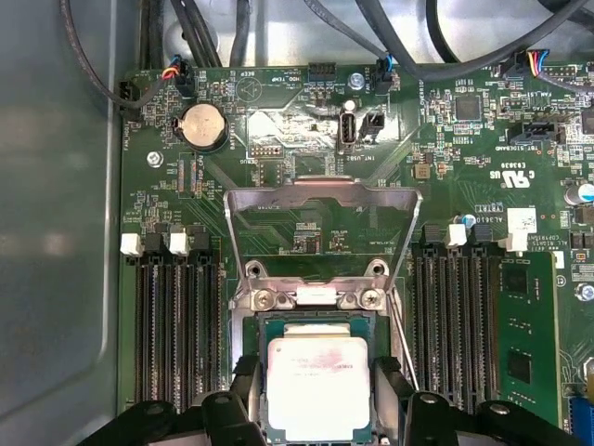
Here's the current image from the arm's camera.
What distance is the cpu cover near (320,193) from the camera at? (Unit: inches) About 4.4 inches
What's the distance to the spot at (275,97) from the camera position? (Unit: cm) About 17.3 centimeters
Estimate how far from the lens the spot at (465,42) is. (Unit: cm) About 18.7 centimeters
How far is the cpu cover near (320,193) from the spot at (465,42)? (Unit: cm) About 13.8 centimeters
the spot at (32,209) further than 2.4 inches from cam Yes
